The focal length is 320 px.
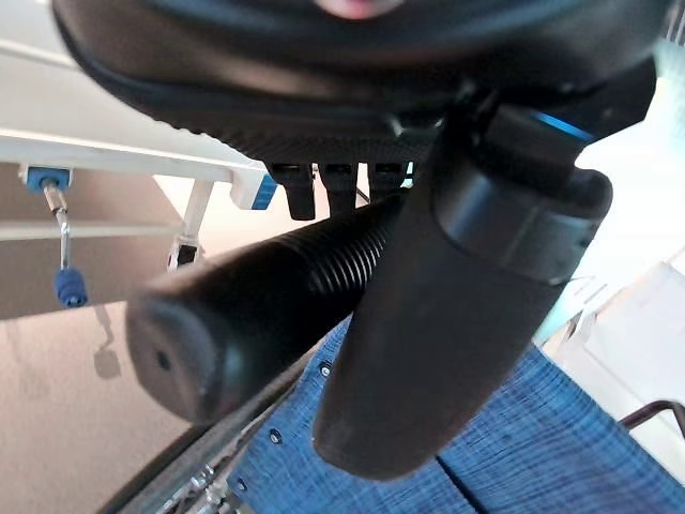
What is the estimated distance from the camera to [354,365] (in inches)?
2.96

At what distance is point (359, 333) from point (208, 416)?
0.035 meters

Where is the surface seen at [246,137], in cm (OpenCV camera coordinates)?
(-2.4, -2.8, 7.0)

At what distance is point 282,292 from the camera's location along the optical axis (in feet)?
0.245

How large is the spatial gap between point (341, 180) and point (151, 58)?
0.270ft

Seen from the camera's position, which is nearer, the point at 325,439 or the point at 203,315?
the point at 203,315

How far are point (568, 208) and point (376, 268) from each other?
36 millimetres

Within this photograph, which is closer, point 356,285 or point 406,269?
point 406,269

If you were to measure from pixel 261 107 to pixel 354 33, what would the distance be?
0.020 m

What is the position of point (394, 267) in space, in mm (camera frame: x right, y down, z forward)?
(7, -1, 64)

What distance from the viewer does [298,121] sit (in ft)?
0.182

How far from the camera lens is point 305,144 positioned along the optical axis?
0.249ft

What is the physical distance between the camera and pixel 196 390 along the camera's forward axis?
0.194 feet

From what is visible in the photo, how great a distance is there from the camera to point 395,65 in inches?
1.73

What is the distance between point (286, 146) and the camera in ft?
0.257

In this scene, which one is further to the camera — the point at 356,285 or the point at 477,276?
the point at 356,285

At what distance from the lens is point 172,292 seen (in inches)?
2.40

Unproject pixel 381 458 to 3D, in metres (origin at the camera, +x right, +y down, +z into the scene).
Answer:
(0.006, 0.048, 0.082)

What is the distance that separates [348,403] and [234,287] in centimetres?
3.9

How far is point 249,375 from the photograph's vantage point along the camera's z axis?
0.213 feet

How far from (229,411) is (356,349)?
0.096ft
